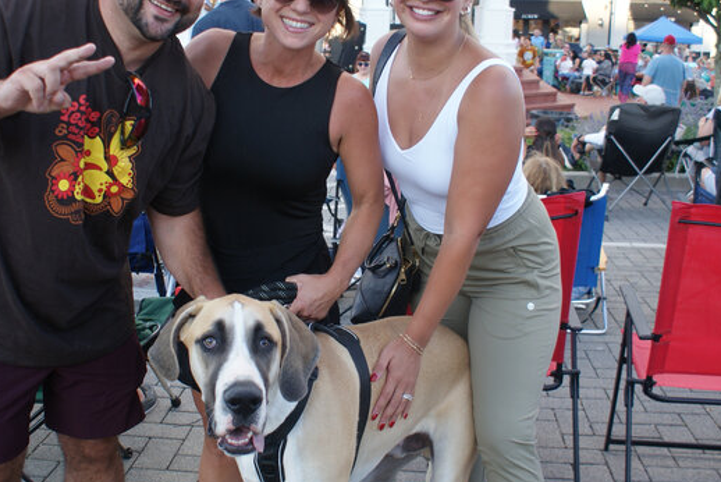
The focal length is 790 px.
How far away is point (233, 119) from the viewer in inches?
103

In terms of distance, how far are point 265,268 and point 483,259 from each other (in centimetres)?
75

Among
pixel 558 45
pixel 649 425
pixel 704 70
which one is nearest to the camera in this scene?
pixel 649 425

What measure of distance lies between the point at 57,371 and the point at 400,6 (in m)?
1.65

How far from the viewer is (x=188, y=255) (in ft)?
8.79

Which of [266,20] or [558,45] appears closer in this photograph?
[266,20]

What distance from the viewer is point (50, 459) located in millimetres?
3934

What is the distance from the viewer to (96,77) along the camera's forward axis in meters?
2.32

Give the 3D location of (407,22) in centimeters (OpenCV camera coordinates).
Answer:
(15, -69, 253)

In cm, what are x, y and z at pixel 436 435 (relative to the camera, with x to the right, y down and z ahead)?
(26, 68, 281)

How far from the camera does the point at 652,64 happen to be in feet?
53.4

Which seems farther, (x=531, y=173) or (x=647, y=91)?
(x=647, y=91)

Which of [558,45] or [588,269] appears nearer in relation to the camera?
[588,269]

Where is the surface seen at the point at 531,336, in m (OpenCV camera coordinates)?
(0.57, 0.32, 2.71)

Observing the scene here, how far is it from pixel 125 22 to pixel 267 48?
0.48 m

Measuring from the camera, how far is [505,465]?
271 centimetres

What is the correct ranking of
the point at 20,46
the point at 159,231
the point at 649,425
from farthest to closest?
the point at 649,425 → the point at 159,231 → the point at 20,46

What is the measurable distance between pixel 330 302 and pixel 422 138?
0.64m

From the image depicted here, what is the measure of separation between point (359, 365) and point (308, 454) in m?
0.35

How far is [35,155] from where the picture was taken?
7.43 feet

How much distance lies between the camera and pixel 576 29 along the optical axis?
140 ft

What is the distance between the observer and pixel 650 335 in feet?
11.5

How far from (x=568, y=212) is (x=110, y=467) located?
2.35 metres
